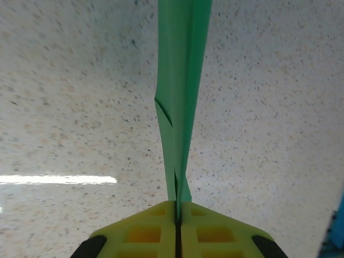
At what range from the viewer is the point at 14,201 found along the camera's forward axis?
18.2cm

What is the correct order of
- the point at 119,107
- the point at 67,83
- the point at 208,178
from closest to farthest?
the point at 67,83 < the point at 119,107 < the point at 208,178

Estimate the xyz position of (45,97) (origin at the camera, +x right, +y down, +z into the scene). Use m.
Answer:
(-0.099, -0.024, 0.173)

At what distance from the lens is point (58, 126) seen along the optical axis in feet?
0.594

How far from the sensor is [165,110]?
0.683 feet

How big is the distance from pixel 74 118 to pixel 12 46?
65 mm

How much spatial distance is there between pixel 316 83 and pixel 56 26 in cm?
30.5

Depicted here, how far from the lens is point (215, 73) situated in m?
0.225

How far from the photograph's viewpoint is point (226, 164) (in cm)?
26.0

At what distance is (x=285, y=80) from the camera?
10.38 inches

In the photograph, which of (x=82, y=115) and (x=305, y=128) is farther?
(x=305, y=128)

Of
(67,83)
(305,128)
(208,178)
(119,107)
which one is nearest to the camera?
(67,83)

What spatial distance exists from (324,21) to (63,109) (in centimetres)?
31.1

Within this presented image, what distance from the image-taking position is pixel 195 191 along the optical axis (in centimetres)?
25.2

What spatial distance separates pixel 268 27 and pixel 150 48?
136 mm

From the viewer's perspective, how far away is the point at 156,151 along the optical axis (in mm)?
221

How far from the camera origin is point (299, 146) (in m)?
0.303

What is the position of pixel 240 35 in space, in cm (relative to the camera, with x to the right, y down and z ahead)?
(7.1, -9.6, 22.5)

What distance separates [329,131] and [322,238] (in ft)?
0.705

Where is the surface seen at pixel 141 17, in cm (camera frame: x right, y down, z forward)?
(-2.6, -9.4, 18.5)

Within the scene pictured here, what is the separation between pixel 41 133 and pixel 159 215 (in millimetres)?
145

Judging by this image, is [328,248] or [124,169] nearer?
[124,169]

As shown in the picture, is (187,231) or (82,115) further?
(82,115)
